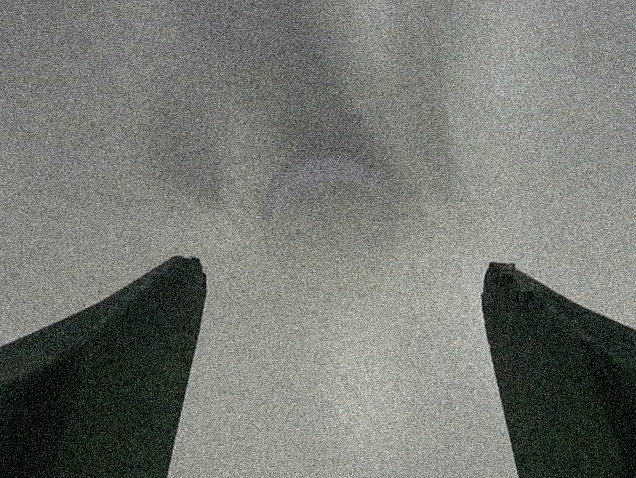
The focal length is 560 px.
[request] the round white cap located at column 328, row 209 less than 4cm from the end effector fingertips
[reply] Yes.
